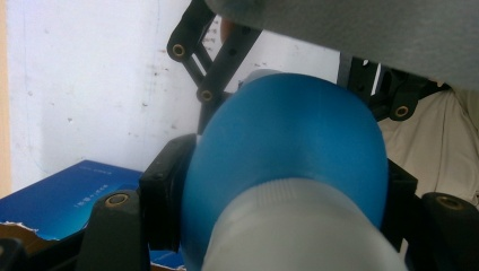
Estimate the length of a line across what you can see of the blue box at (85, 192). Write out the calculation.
Real span ≈ 15.1 cm
Edge pixels: (22, 223), (134, 170)
Span in the image = √((134 - 22)² + (223 - 170)²) = 124 px
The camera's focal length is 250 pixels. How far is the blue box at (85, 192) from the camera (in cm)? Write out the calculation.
Depth = focal length × real span / span in the image = 250 × 15.1 / 124 = 30.4 cm
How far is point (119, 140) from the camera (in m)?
0.359
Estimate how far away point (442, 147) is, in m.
0.359
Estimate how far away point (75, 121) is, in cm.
35.6
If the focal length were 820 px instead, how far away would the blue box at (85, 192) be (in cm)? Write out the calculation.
Depth = focal length × real span / span in the image = 820 × 15.1 / 124 = 99.9 cm
